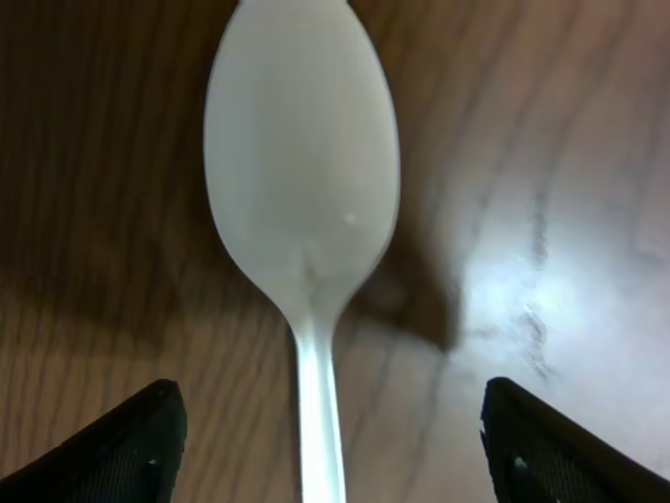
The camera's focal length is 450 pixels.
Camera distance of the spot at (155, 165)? 3.5 in or so.
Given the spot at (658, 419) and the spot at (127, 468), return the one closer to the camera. The spot at (127, 468) is nearer the lens.
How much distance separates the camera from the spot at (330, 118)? 3.2 in.
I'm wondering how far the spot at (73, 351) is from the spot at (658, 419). approx 5.8 in
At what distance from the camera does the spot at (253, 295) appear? Approximately 4.0 in.
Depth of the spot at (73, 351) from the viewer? Estimated at 4.2 in.
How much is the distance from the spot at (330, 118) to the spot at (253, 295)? Roughly 1.7 in in a straight line.
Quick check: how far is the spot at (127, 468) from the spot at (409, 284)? It comes to 2.5 in.
